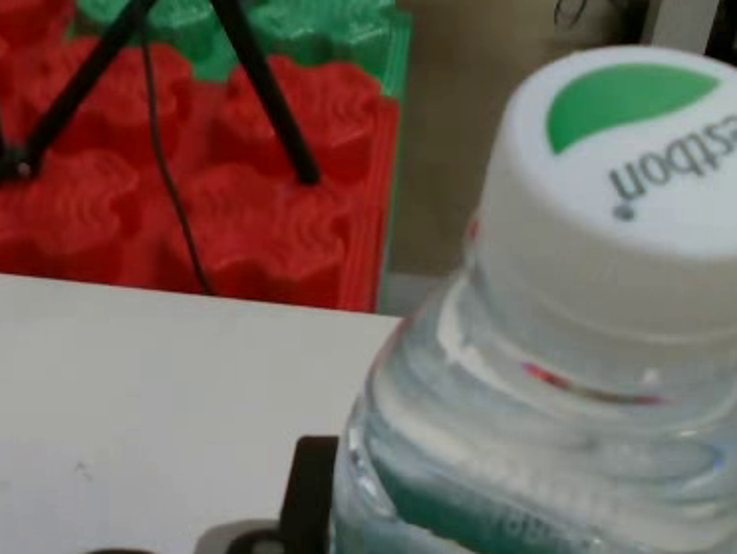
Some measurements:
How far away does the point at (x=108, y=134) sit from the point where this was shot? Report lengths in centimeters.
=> Approx. 87.2 cm.
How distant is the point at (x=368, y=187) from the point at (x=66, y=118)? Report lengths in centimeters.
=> Approx. 22.9 cm.
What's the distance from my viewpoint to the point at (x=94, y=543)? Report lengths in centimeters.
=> Approx. 52.0 cm.
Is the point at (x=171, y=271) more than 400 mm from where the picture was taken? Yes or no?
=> Yes.
